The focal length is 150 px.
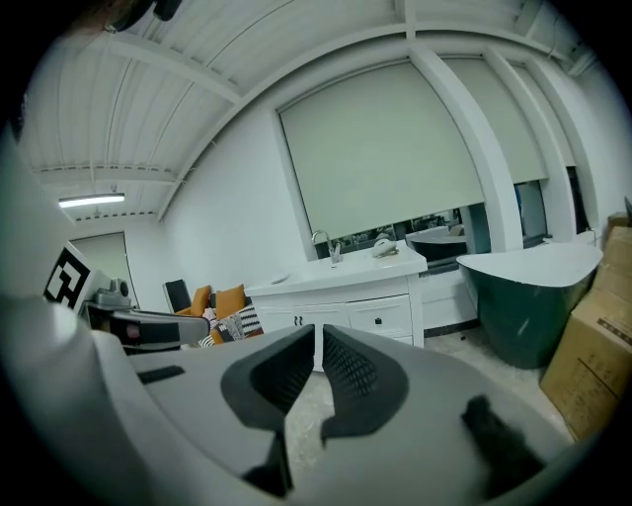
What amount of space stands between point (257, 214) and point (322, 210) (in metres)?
0.67

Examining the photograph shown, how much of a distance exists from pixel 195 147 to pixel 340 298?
2774 mm

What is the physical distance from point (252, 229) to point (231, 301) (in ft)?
2.80

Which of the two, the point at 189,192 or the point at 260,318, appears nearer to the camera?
the point at 260,318

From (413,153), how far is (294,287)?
137.5 centimetres

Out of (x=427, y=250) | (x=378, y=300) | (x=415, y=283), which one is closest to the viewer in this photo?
(x=415, y=283)

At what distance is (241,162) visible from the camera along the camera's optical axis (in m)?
1.46

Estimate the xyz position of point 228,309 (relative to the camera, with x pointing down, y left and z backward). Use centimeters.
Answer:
(65.3, 100.9, -147.3)

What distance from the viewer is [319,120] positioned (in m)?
1.24

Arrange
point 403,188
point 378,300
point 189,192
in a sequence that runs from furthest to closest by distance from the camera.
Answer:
point 189,192 → point 403,188 → point 378,300

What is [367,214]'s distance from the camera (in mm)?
1229

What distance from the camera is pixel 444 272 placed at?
40.17 inches

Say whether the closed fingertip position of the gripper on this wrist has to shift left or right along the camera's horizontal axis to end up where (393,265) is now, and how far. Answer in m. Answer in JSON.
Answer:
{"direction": "right", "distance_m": 0.308}

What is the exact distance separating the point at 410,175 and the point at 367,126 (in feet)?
1.97

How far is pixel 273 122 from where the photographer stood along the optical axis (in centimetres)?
126.9

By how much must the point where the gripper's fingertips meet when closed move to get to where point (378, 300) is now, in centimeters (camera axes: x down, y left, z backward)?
(17.0, -28.2, -52.8)

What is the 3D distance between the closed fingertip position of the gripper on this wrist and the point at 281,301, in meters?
0.81

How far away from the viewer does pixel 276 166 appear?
129.4 centimetres

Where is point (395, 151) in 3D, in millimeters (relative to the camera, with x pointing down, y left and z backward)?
(-847, -652, -1042)

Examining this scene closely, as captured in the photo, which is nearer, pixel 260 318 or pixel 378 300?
pixel 378 300

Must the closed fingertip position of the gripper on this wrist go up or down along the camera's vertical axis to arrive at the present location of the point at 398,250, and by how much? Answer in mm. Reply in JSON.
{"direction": "up", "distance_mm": 62}

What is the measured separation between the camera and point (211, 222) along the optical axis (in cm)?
181.1

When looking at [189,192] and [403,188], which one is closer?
[403,188]

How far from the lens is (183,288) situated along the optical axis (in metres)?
2.51

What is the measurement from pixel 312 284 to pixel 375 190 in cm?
96.6

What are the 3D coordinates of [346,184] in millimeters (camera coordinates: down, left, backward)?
(-604, -249, -1256)

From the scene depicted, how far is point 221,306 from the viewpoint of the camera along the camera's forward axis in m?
1.53
